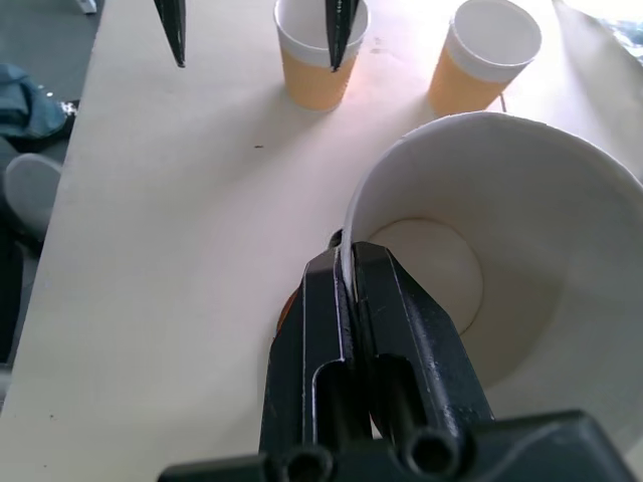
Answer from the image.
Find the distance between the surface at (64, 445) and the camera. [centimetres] 24.6
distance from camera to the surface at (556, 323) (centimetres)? 11.7
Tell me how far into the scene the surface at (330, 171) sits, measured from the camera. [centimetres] 34.7
